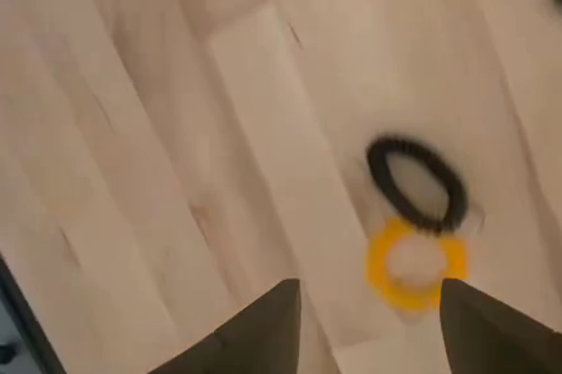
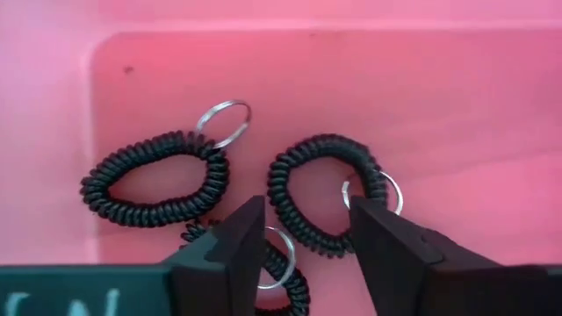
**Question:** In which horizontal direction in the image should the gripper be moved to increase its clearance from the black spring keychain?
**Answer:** Right

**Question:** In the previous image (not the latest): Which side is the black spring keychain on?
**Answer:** Right

